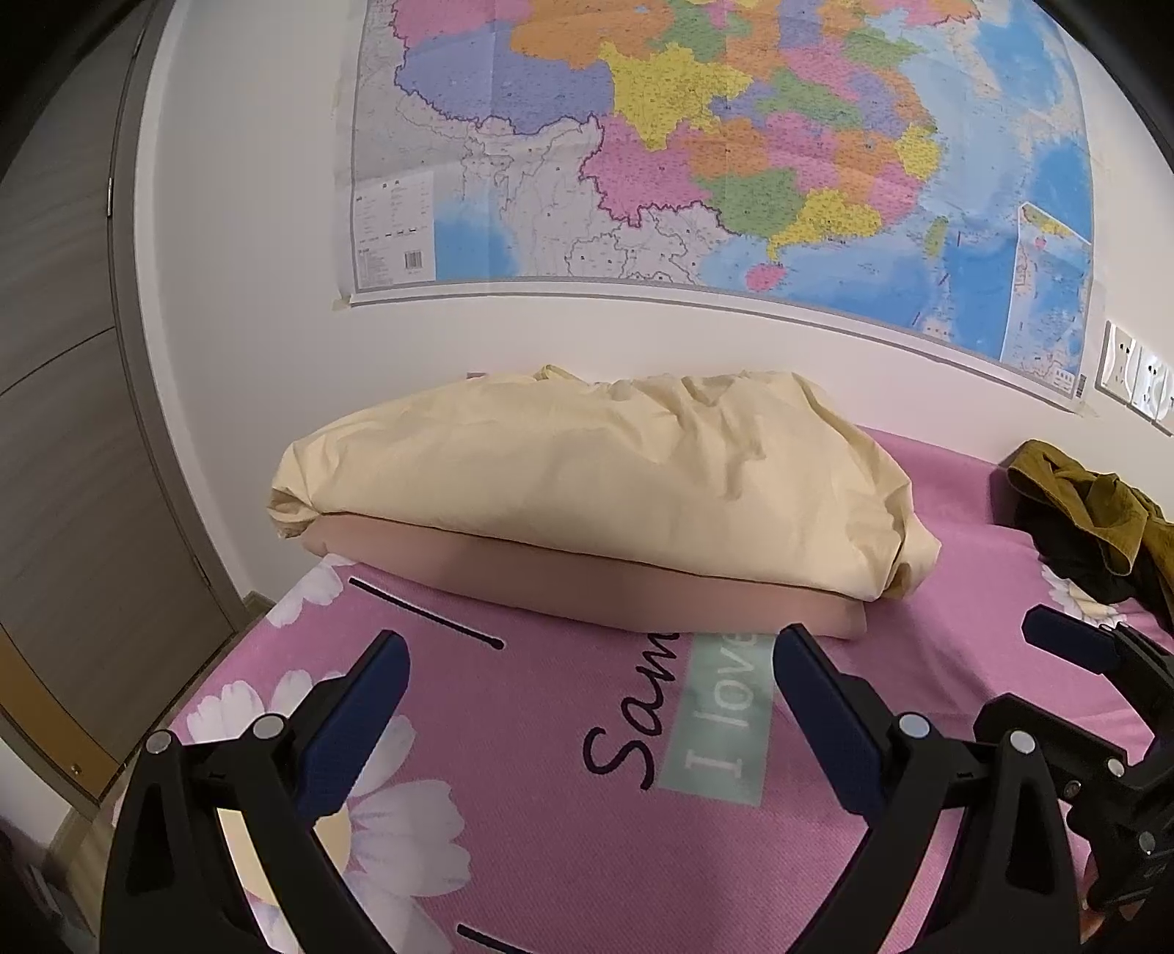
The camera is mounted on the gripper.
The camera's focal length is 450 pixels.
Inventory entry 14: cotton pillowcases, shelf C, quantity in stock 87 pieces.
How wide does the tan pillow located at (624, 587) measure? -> 3.6 cm
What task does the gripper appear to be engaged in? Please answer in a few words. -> Possibly arranging bedding
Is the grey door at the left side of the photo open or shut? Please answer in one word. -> Shut
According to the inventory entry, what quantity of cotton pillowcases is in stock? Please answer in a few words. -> 87 pieces
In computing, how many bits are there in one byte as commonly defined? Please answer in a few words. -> Eight bits
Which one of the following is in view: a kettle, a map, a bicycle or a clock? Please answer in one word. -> Map
